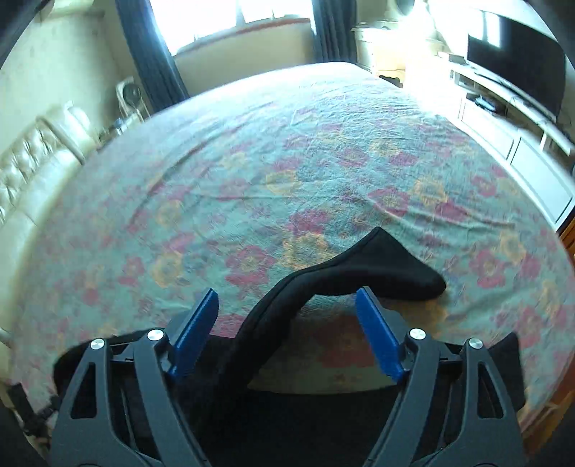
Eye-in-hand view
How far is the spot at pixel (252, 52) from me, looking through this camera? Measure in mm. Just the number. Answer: 2116
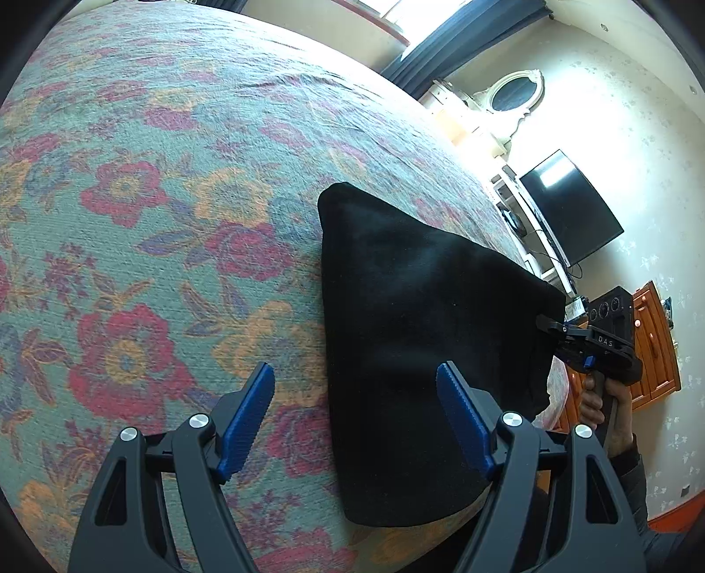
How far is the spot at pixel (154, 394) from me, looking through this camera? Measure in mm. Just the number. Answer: 114
